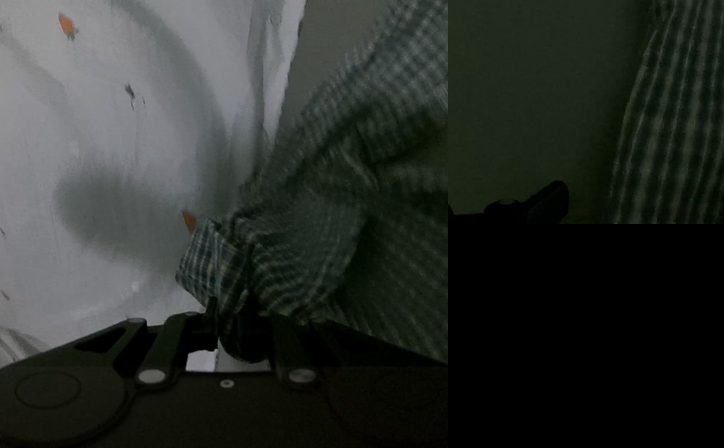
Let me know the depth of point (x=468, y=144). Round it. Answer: 18 centimetres
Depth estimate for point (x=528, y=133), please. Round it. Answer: 18 centimetres
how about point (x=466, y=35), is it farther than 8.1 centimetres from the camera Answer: yes
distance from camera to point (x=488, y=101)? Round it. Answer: 18 centimetres
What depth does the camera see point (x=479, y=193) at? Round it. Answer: 17 centimetres
